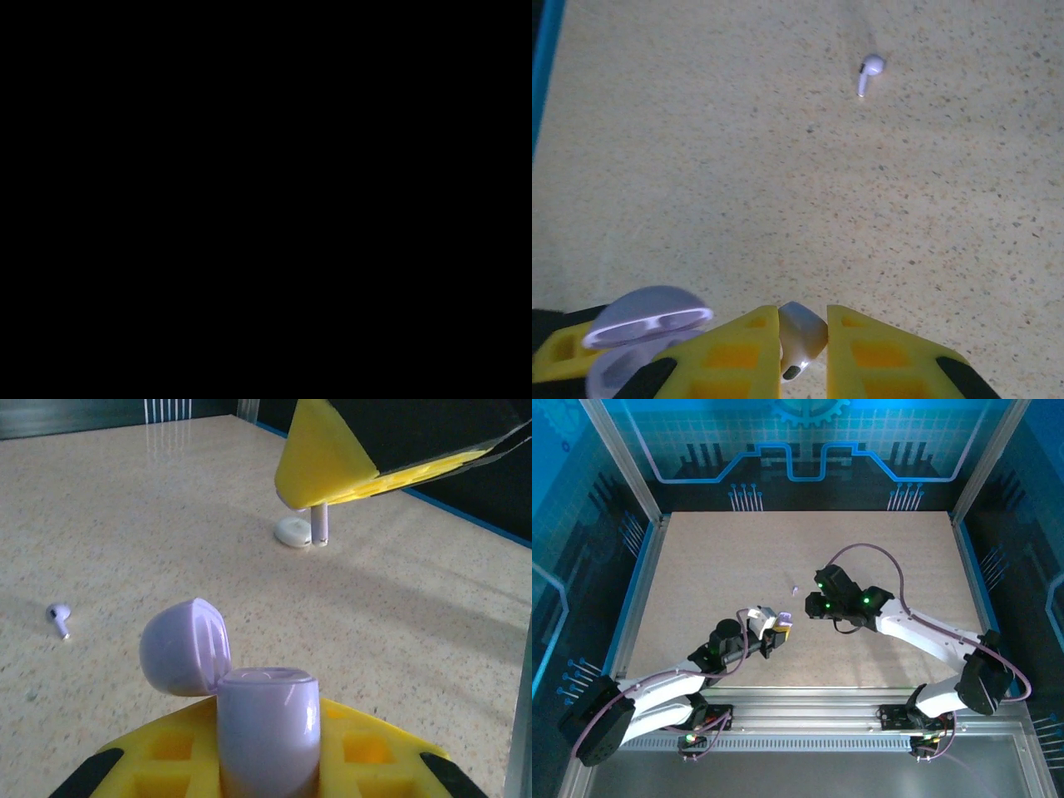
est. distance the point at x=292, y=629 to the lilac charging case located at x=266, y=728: 25 cm
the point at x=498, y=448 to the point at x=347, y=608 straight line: 23 cm
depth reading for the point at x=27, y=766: 18 cm
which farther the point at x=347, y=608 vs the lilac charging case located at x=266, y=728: the point at x=347, y=608
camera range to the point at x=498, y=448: 11 cm
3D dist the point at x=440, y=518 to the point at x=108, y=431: 60 cm
